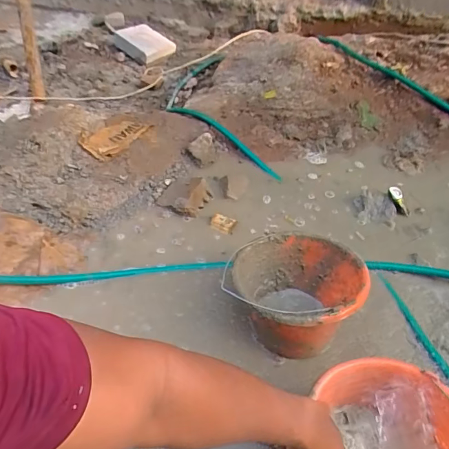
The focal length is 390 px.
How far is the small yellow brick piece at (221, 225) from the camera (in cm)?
96.7
